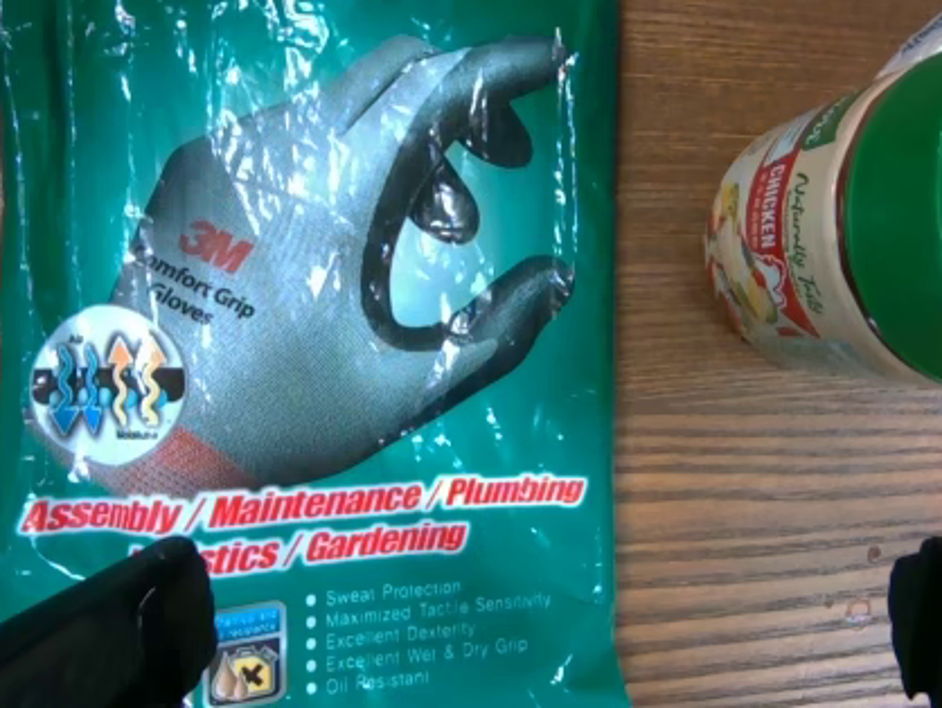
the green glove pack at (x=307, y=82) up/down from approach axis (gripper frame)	Up 4.9cm.
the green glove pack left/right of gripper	Left.
